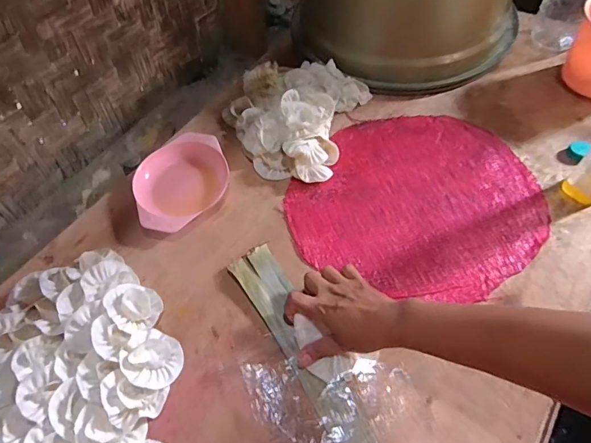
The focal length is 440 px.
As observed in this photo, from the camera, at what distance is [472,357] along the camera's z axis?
0.43 m

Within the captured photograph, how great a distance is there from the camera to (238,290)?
578 mm

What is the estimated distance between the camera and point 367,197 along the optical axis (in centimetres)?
67.3

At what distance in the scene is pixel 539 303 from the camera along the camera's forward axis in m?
0.56

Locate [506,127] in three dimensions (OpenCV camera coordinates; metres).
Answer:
(0.334, -0.152, 0.735)

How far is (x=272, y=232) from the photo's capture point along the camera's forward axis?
0.64 metres

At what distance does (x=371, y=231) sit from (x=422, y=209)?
0.272 feet

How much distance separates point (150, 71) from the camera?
0.86 metres

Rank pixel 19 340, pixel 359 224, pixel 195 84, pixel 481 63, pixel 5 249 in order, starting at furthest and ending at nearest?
pixel 195 84 → pixel 481 63 → pixel 5 249 → pixel 359 224 → pixel 19 340

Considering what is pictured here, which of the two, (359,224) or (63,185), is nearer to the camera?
(359,224)

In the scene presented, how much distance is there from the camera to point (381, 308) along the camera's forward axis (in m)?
0.49

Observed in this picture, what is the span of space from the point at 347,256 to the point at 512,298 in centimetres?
20.4

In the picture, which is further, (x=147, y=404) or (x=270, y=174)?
(x=270, y=174)

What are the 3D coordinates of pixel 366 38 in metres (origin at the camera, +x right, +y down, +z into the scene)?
(0.121, -0.322, 0.771)

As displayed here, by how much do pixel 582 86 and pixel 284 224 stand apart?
1.781ft

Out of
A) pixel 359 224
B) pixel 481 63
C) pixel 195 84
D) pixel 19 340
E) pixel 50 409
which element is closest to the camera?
pixel 50 409

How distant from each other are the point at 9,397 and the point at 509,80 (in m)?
0.86

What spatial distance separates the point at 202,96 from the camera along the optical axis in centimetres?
92.4

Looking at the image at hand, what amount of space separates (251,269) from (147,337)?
158mm

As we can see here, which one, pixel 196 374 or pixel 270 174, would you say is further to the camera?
pixel 270 174

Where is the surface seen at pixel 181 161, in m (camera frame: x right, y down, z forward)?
(-0.183, -0.096, 0.681)

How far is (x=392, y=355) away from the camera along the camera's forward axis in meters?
0.53

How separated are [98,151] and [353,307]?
629mm
